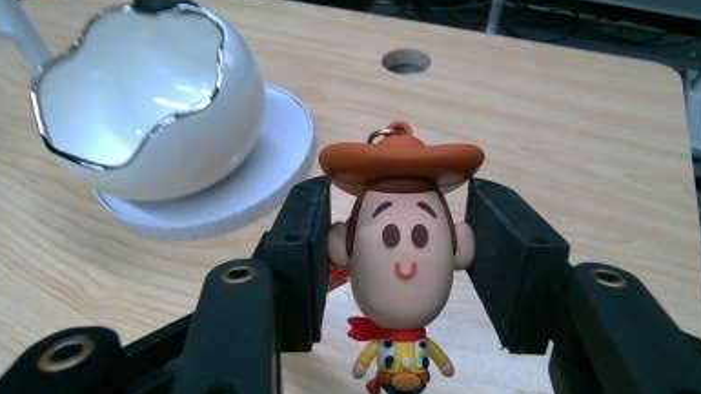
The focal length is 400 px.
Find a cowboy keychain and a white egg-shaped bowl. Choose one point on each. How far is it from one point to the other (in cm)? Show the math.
Cowboy keychain: pixel (401, 247), depth ≈ 8.8 cm
White egg-shaped bowl: pixel (150, 95), depth ≈ 29.6 cm
Offset across the image ≈ 19.2 cm
Depth offset = 29.6 − 8.8 = 20.8 cm
Distance = √(offset across the image² + depth offset²) = √(19.2² + 20.8²) = 28.3 cm
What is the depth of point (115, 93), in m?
0.284
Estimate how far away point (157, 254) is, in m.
0.258
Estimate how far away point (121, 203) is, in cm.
27.0
